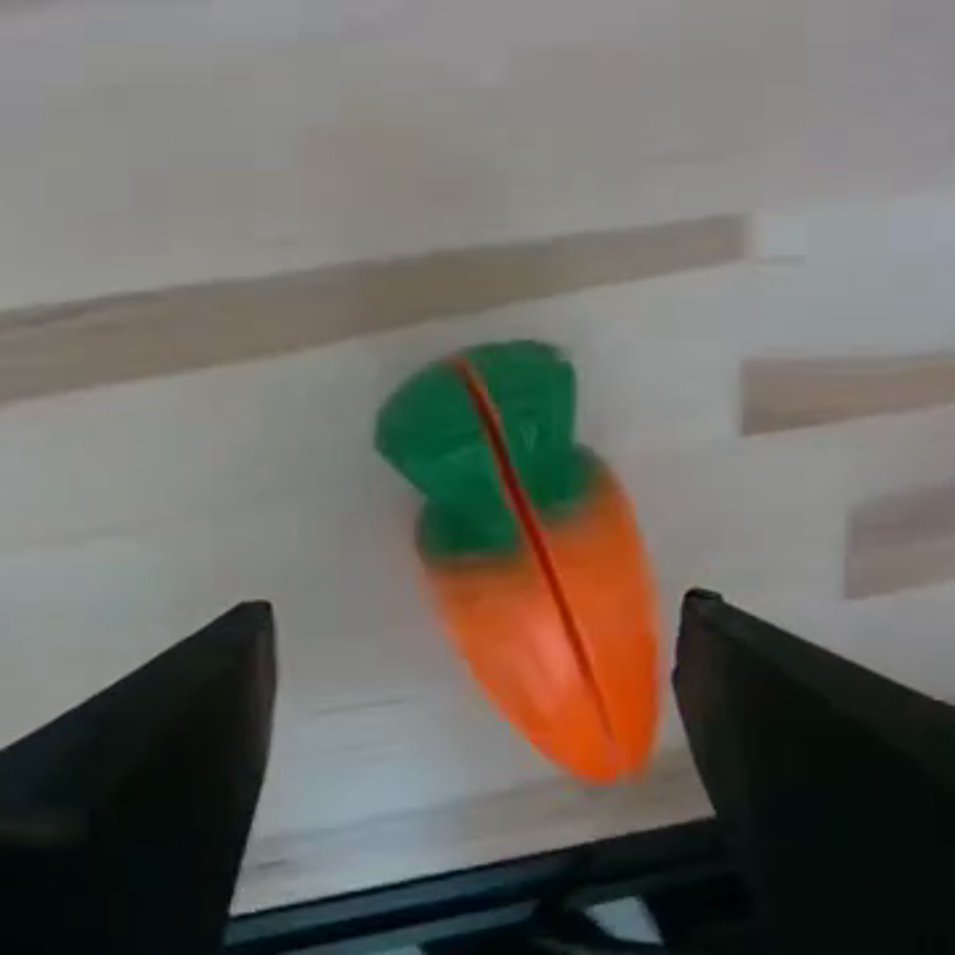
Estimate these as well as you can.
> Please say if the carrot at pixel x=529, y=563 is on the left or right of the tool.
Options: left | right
right
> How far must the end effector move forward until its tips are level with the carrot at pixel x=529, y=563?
29 millimeters.
